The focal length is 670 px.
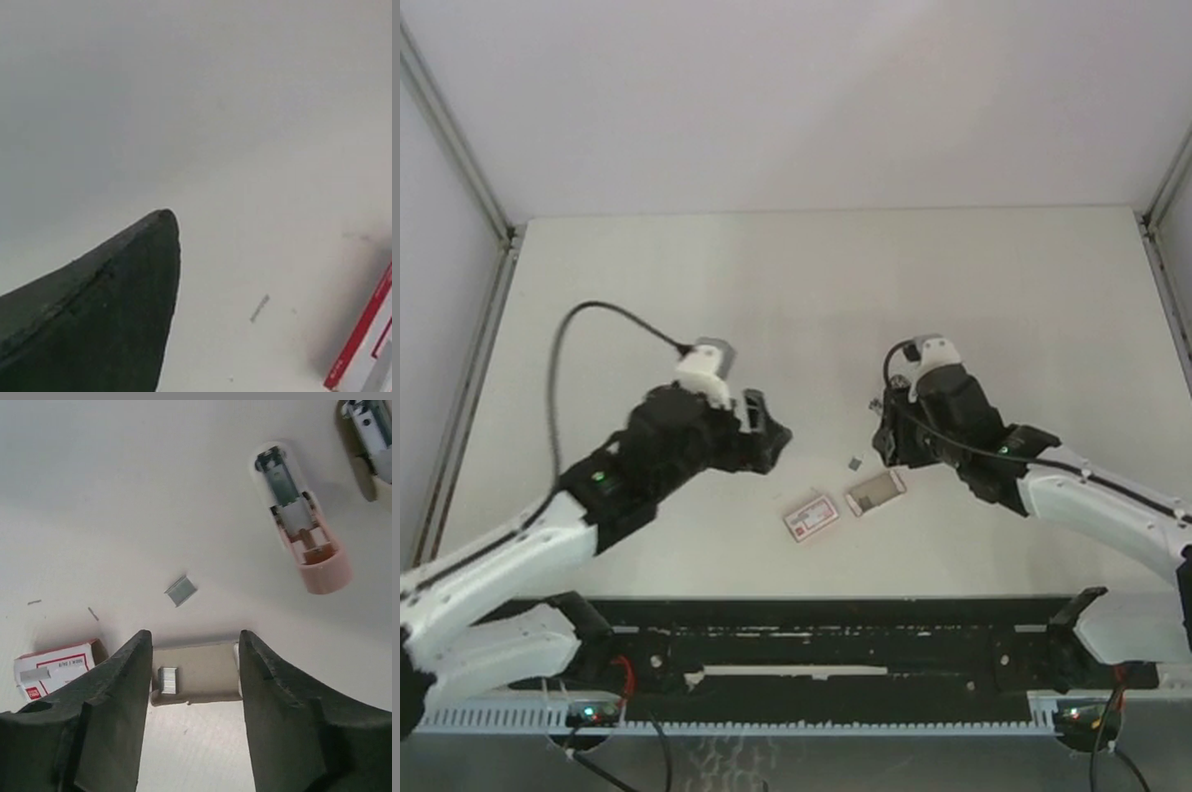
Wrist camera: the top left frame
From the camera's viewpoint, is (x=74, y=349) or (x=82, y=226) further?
(x=82, y=226)

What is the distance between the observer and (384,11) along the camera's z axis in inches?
12.29

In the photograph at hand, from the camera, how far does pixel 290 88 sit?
30.1 cm

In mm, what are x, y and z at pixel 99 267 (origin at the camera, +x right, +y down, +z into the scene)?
(-15, 11, 114)

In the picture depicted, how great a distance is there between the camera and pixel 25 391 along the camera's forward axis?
0.283ft

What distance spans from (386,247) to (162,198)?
103 millimetres

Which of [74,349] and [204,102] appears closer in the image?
[74,349]

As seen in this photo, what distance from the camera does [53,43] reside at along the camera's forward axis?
0.29 meters

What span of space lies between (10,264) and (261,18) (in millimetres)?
148

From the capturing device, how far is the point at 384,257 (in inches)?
11.70

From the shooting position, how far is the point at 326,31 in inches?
12.09

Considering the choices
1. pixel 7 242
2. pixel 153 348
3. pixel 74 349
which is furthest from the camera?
pixel 7 242

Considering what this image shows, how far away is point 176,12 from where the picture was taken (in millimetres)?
299

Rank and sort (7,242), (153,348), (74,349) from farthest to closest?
(7,242), (153,348), (74,349)

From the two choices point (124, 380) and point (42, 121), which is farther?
point (42, 121)

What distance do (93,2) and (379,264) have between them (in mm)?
169

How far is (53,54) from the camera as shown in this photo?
0.950 feet

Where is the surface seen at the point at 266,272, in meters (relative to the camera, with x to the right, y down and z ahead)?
(0.031, 0.033, 0.290)

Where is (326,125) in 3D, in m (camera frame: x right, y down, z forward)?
(0.060, -0.032, 0.301)

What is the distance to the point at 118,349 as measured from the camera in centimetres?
11.7

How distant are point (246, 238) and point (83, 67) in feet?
0.32

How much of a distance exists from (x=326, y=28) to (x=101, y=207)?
13.0 centimetres
